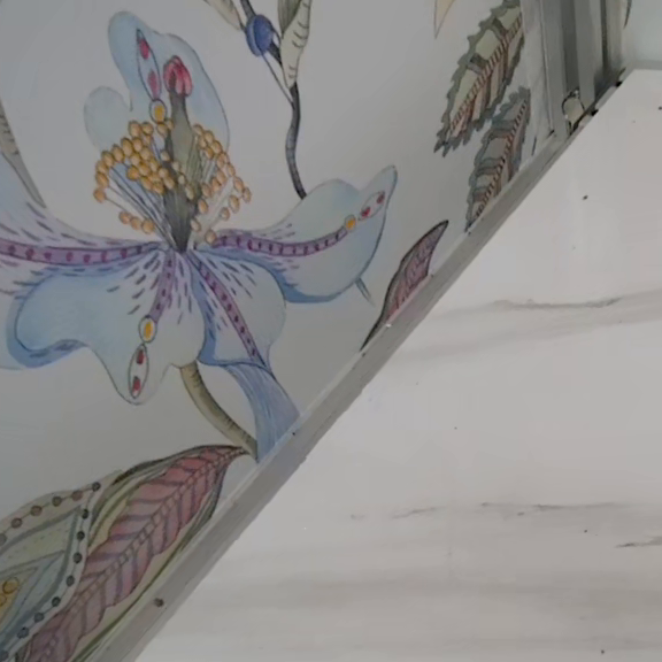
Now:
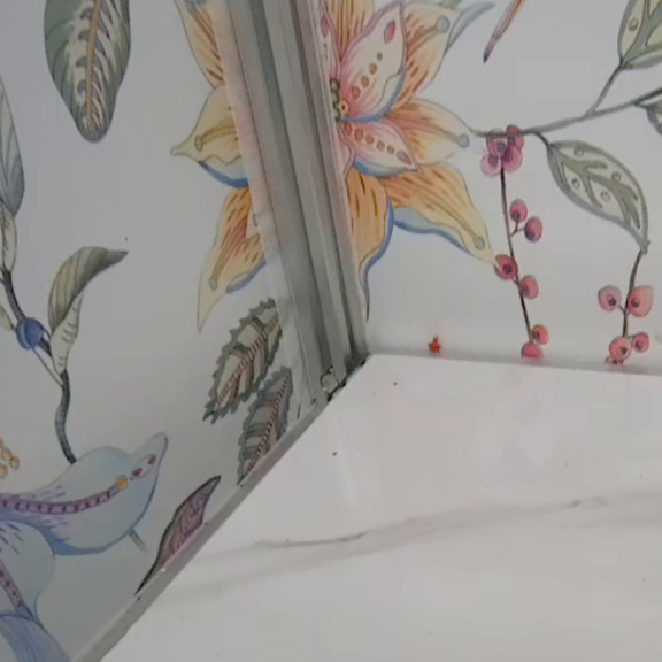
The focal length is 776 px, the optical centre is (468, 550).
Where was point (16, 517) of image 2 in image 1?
[249, 258]
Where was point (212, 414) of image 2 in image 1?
[443, 144]
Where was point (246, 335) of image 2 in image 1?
[485, 43]
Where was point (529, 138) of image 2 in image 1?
out of view
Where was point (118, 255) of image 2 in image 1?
out of view
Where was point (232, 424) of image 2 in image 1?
[463, 158]
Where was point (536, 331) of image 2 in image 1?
out of view
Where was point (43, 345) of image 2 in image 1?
[272, 50]
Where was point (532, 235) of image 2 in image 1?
out of view
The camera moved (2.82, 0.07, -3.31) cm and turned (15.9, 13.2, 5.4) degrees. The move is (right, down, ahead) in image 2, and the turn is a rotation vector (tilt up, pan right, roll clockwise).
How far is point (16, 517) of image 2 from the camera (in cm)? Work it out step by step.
Match in image 1: (249, 258)
Lens distortion: small, but non-square pixels can throw off triangulation
Estimated depth ≈ 33.4 cm
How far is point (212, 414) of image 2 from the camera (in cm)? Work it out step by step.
Match in image 1: (443, 144)
Lens distortion: small, but non-square pixels can throw off triangulation
Estimated depth ≈ 44.6 cm
